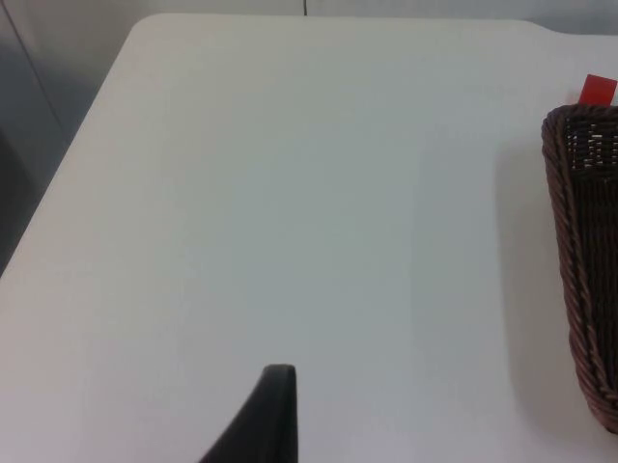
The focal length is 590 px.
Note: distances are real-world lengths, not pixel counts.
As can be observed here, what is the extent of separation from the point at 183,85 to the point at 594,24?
491 mm

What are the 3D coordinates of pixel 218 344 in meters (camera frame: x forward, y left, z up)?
(0.447, 0.071, -0.078)

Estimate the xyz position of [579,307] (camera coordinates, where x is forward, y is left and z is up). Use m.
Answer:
(0.384, -0.172, -0.042)

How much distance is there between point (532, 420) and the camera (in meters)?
0.406

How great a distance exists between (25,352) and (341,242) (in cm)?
26.0

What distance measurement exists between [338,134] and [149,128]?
0.194 metres

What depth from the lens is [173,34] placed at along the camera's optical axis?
2.365ft

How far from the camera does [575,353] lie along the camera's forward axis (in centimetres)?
37.0

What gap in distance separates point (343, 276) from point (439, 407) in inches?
5.09

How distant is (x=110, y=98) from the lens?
0.642 metres

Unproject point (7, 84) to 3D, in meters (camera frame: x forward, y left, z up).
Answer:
(0.857, 0.438, 0.227)

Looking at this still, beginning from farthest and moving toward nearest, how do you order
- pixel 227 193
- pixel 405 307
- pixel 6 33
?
pixel 6 33
pixel 227 193
pixel 405 307

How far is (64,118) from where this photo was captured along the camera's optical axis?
0.896 m

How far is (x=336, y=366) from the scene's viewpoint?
43.4 cm

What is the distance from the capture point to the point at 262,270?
0.491 m

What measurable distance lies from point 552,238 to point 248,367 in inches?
10.90

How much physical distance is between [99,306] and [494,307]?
311 mm

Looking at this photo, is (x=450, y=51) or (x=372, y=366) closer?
(x=372, y=366)

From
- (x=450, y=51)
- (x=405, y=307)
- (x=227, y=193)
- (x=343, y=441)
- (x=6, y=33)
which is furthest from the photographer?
(x=6, y=33)

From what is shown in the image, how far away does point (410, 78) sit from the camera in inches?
25.68

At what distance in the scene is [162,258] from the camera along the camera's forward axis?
1.646 ft

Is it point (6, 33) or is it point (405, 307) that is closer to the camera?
point (405, 307)

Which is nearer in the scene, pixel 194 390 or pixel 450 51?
pixel 194 390
